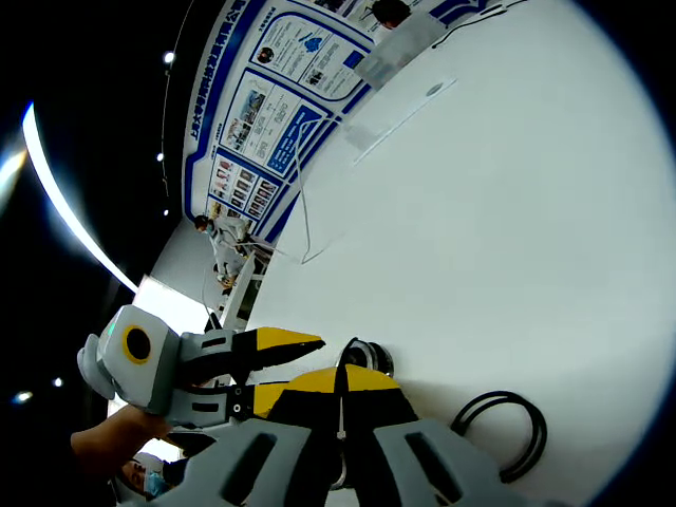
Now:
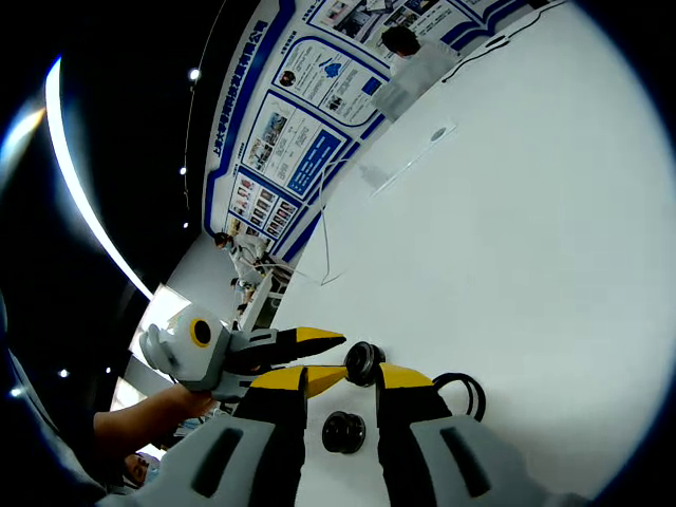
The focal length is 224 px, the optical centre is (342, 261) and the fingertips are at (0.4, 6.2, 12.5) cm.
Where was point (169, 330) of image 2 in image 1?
[105, 344]
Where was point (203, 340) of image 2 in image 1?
[140, 355]
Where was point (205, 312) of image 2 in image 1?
[144, 316]
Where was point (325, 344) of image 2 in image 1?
[297, 351]
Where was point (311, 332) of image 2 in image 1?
[275, 335]
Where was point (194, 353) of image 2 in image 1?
[133, 372]
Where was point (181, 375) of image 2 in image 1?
[125, 398]
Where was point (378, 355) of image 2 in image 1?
[382, 355]
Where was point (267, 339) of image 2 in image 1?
[221, 345]
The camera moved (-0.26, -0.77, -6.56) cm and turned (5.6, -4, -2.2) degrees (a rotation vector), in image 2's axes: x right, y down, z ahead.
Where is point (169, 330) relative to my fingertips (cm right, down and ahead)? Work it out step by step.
Same point in image 1: (105, 344)
Lens distortion: too large to triangulate
Depth: about 15.4 cm
Right of the camera: about -16.0 cm
Down from the camera: about 6.3 cm
Offset = (right, down, depth) - fingertips = (-16.0, 6.3, 15.4) - (0.4, 6.2, 12.5) = (-16.4, 0.1, 2.9) cm
Between the fingers? no
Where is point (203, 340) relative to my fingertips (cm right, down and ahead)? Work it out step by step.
Same point in image 1: (140, 355)
Lens distortion: too large to triangulate
Depth: about 16.8 cm
Right of the camera: about -12.8 cm
Down from the camera: about 7.3 cm
Offset = (right, down, depth) - fingertips = (-12.8, 7.3, 16.8) - (0.4, 6.2, 12.5) = (-13.2, 1.1, 4.3) cm
Between the fingers? no
